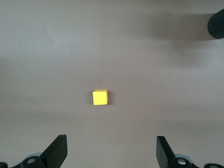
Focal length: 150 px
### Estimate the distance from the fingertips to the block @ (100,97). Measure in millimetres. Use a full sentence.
Distance from the claw tips to the block @ (100,97) is estimated at 399 millimetres.

